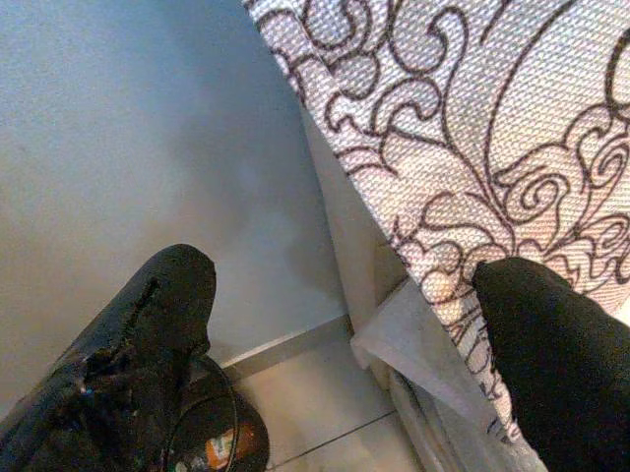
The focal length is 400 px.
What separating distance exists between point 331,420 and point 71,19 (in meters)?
0.778

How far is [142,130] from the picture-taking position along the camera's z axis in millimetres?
360

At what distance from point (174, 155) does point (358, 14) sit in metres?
0.343

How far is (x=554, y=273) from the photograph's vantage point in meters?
0.088

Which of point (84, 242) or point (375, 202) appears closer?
point (375, 202)

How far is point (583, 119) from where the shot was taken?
10.1 centimetres

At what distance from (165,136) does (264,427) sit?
2.087 feet

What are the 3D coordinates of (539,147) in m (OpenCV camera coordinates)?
(0.057, -0.022, 0.101)

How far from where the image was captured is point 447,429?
44.3 centimetres

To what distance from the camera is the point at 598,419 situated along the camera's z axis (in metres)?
0.061

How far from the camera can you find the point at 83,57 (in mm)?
297

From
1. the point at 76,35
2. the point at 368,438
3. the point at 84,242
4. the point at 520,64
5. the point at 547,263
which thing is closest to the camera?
the point at 520,64

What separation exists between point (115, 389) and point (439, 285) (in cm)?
8.0

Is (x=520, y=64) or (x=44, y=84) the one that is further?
(x=44, y=84)

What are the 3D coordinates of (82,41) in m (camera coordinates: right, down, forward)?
(-0.173, -0.141, 0.289)

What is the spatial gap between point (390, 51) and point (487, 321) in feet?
0.218

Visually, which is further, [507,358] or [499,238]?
[499,238]

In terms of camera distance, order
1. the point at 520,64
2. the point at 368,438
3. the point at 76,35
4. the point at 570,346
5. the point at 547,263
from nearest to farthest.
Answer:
the point at 570,346 → the point at 520,64 → the point at 547,263 → the point at 76,35 → the point at 368,438

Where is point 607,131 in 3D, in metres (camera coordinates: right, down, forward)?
(0.077, -0.027, 0.104)

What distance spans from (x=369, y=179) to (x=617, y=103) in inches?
2.67

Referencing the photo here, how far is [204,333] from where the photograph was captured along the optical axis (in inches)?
3.65

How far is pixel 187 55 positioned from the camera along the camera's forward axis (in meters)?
0.317

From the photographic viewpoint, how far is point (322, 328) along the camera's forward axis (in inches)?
32.88
